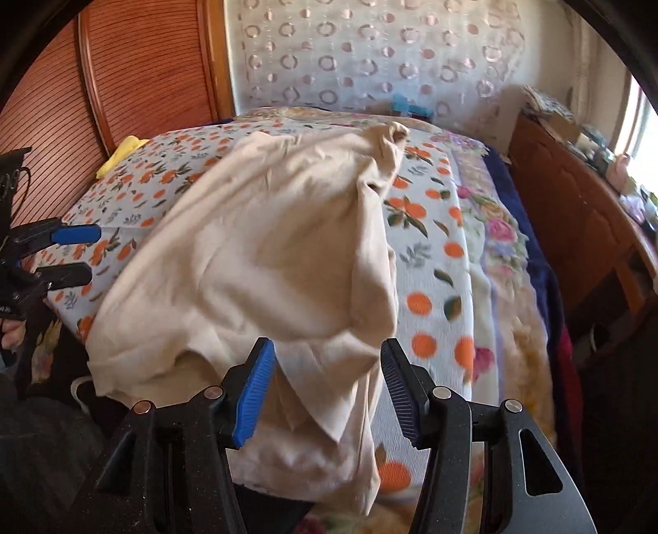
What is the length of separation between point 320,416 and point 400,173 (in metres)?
0.28

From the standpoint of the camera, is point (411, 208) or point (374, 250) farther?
point (411, 208)

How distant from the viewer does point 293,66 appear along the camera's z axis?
1498mm

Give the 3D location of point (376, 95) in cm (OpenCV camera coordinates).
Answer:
(38.6, -145.3, 157.1)

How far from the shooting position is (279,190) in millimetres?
214

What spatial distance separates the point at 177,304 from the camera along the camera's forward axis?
15.9 centimetres

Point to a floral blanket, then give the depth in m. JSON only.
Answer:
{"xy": [502, 247], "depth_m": 0.594}

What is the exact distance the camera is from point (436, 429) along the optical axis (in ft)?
0.20

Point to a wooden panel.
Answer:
(144, 74)

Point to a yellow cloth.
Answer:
(123, 154)

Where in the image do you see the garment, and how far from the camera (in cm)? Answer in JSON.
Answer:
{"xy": [267, 247], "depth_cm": 18.8}

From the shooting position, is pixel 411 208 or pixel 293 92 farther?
pixel 293 92

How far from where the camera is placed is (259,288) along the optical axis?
0.16 m

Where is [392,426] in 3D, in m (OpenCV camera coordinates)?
(0.038, 0.083, 0.126)

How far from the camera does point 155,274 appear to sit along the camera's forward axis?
17.4cm

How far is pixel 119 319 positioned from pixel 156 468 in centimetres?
15.0

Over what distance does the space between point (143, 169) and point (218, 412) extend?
46.6 centimetres

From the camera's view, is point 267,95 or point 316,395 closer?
point 316,395

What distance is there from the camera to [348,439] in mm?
113

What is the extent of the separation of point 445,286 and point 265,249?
0.468 ft

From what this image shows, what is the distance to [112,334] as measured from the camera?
0.13m
